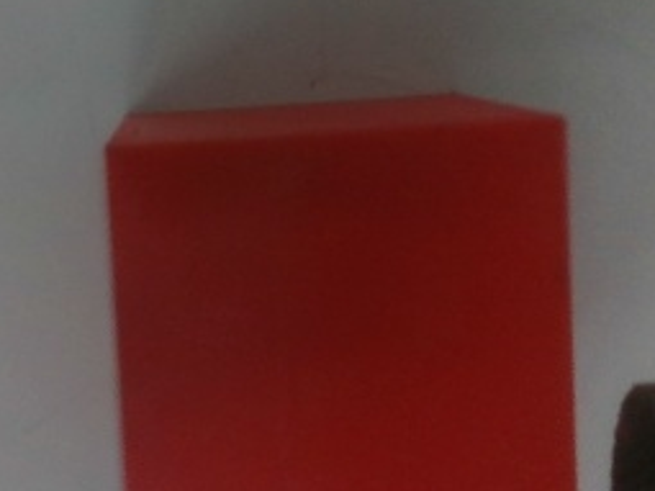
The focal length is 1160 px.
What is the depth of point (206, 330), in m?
0.122
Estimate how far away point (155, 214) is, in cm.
12.1
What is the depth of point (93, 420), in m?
0.173
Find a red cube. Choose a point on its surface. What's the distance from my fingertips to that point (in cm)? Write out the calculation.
Where the fingertips would meet: pixel (275, 468), depth ≈ 11.9 cm
Red cube: pixel (342, 338), depth ≈ 12.2 cm
Forward = object depth − fingertip depth = 12.2 − 11.9 = 0.3 cm
Right of the fingertips ≈ 0.7 cm
Down from the fingertips ≈ -1.3 cm
Total distance = √(forward² + right² + down²) = √(0.3² + 0.7² + (-1.3)²) = 1.5 cm
